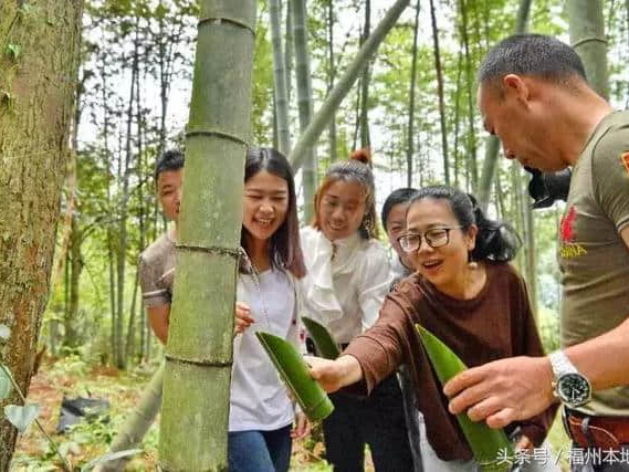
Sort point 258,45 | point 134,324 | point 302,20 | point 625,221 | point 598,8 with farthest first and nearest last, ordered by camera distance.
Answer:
point 134,324 → point 258,45 → point 302,20 → point 598,8 → point 625,221

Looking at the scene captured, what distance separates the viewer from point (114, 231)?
6306mm

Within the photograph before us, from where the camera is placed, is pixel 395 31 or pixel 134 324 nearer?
pixel 395 31

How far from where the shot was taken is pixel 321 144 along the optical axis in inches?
337

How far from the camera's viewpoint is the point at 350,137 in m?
8.56

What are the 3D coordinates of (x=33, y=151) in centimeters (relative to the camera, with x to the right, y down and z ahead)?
(-50, -15, 103)

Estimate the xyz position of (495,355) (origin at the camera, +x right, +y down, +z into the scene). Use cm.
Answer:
(43, 28, 137)

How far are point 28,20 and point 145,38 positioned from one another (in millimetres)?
5249

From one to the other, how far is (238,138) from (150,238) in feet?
19.7

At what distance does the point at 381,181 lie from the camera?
9855 millimetres

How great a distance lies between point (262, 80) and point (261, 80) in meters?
0.02

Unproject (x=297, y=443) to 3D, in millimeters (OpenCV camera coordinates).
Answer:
(-96, 1206, 3326)

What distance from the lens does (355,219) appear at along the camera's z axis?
1.94 meters

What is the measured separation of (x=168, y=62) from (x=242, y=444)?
17.5 ft

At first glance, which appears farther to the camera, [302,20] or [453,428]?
[302,20]

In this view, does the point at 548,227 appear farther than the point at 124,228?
Yes

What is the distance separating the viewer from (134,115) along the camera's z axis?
608cm

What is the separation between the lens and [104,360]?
22.0ft

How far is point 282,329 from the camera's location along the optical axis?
1488 millimetres

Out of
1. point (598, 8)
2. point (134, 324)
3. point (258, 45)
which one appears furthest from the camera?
point (134, 324)

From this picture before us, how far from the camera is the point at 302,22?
3232mm

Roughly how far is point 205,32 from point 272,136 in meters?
5.96

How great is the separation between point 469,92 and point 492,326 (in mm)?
4548
